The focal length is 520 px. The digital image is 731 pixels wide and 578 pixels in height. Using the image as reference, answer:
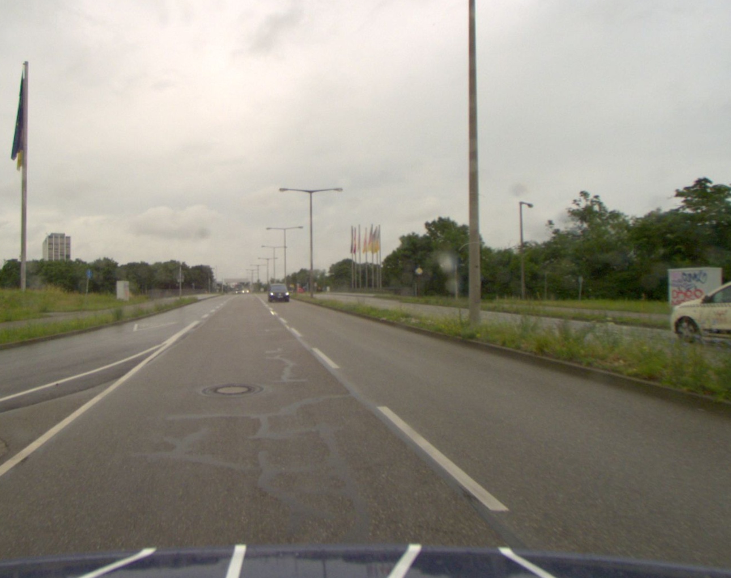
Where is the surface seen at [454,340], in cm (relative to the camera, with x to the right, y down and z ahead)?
(197, 127, 1360)

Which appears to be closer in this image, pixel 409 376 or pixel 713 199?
pixel 409 376

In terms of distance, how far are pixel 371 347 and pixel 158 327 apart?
10.9 m

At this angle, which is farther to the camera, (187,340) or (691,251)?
(691,251)

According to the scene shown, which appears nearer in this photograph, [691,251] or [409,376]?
[409,376]

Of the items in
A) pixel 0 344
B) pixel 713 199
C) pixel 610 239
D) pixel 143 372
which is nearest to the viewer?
pixel 143 372

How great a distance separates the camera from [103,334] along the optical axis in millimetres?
17915

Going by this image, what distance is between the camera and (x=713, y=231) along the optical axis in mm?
46727

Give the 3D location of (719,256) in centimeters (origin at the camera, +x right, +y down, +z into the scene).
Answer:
(2768, -266, 5075)

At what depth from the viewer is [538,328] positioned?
33.3 ft

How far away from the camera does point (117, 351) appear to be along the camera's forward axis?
1285 centimetres

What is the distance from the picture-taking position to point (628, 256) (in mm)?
56456

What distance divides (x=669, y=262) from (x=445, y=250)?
2117 centimetres

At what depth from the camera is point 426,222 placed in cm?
6820

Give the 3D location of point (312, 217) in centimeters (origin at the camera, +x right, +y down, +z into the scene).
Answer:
(-523, -646, 4668)

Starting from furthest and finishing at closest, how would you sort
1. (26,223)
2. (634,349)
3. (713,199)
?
(713,199)
(26,223)
(634,349)

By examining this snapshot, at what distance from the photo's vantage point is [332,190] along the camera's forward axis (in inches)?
1851

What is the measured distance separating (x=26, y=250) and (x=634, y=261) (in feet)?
175

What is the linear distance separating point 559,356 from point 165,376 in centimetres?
715

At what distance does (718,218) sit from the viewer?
152ft

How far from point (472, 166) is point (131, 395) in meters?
10.3

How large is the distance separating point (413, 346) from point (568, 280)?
145 feet

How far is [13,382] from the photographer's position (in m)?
8.69
